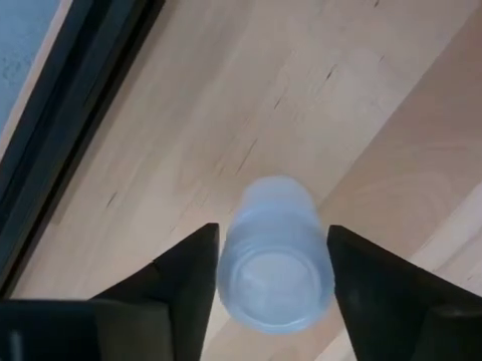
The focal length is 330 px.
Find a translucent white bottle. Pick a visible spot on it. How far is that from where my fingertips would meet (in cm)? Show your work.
Where the fingertips would meet: pixel (275, 240), depth: about 11.0 cm
Translucent white bottle: pixel (274, 269), depth: about 8.8 cm
Ahead = object depth - fingertip depth = 8.8 - 11.0 = -2.2 cm
Right of the fingertips: about -0.2 cm
Down from the fingertips: about 0.4 cm
Distance = sqrt(ahead^2 + right^2 + down^2) = sqrt((-2.2)^2 + (-0.2)^2 + 0.4^2) = 2.2 cm
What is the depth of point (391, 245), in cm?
13.9
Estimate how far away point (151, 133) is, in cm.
13.7
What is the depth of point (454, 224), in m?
0.134
